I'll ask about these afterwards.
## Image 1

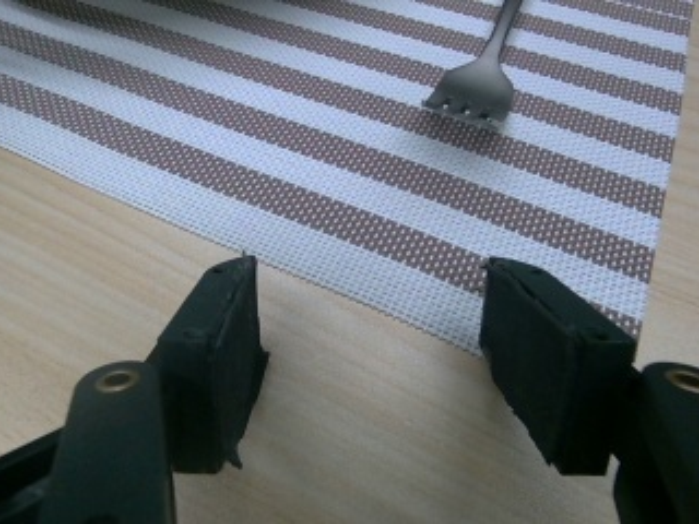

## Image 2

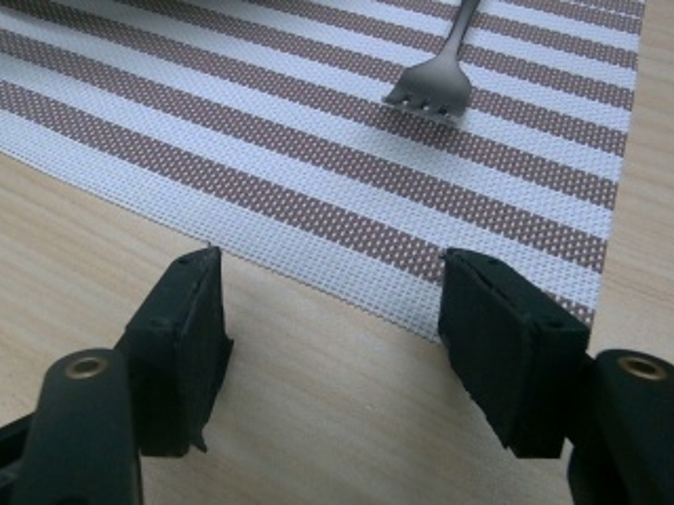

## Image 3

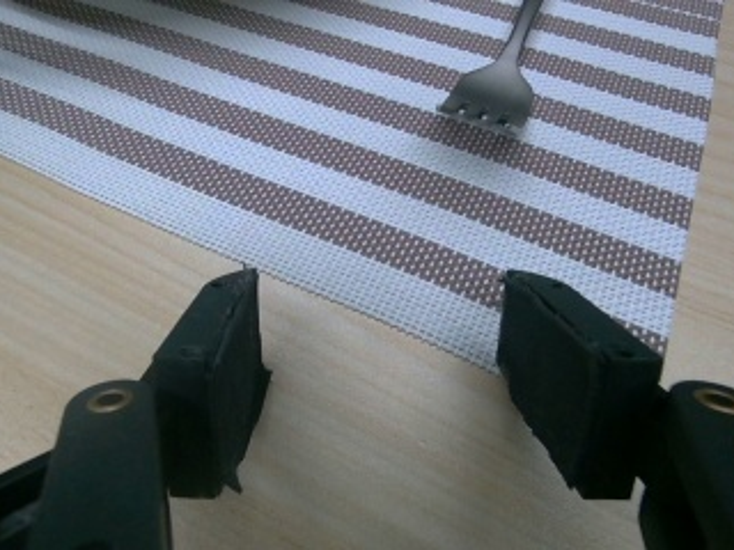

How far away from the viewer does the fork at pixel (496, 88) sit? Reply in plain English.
In this image, the depth of the fork at pixel (496, 88) is roughly 0.154 meters.

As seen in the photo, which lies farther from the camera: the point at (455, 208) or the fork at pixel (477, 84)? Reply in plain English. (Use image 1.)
From the camera's viewpoint, the farther of the point at (455, 208) and the fork at pixel (477, 84) is the fork at pixel (477, 84).

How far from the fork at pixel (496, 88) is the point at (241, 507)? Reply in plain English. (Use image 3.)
The vector from the point at (241, 507) to the fork at pixel (496, 88) has a length of 0.134 meters.

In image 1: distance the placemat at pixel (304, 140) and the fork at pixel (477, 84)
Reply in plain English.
Measured point to point, the placemat at pixel (304, 140) and the fork at pixel (477, 84) are 0.059 meters apart.

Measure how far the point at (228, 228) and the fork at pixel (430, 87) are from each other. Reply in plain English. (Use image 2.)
Measured in 3D, the distance from the point at (228, 228) to the fork at pixel (430, 87) is 0.082 meters.

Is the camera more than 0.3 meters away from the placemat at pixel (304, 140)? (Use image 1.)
no

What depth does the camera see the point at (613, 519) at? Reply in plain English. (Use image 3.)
The distance between the camera and the point at (613, 519) comes out to 0.097 meters.

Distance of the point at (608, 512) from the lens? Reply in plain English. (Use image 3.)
Measured from the camera, the point at (608, 512) is 0.098 meters away.

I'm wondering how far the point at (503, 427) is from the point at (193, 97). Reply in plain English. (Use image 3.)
The point at (503, 427) lies at a distance from the point at (193, 97) of about 0.129 meters.

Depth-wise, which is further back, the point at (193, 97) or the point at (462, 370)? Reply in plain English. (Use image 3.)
Of the two, the point at (193, 97) and the point at (462, 370), the farther is the point at (193, 97).

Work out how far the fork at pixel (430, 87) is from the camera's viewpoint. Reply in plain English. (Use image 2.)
The fork at pixel (430, 87) has a depth from the camera of 0.154 meters.

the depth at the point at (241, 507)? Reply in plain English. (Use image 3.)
In camera coordinates, the point at (241, 507) has a depth of 0.094 meters.

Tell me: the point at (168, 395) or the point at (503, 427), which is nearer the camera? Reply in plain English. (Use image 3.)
The point at (168, 395) and the point at (503, 427) differ in depth, and the closer of them is the point at (168, 395).

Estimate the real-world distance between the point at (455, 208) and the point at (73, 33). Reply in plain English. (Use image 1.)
The estimated distance from the point at (73, 33) to the point at (455, 208) is 0.152 meters.

